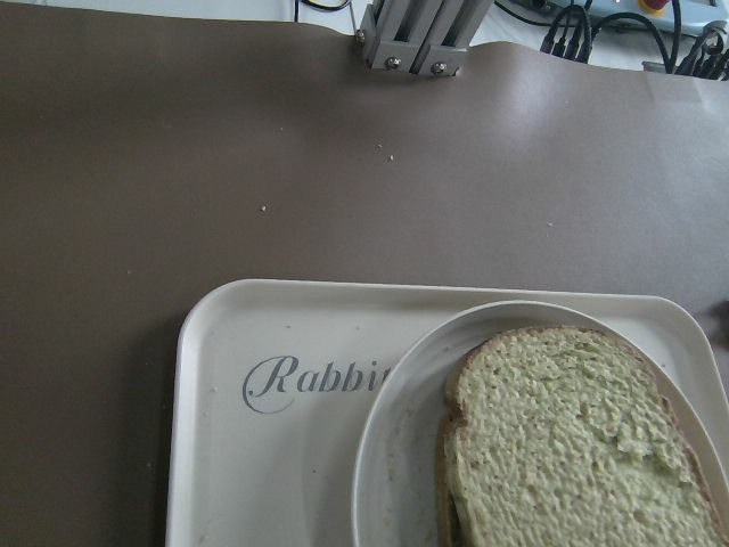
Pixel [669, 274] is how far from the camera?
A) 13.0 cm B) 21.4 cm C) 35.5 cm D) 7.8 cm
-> C
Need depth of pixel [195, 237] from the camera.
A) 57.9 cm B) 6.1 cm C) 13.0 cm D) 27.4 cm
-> D
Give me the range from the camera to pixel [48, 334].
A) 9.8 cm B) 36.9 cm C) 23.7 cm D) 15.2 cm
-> C
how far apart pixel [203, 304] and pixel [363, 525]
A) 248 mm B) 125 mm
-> B
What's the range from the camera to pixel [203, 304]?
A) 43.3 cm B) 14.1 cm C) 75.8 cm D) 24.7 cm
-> D
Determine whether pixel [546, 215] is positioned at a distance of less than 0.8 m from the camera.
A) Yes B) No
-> A
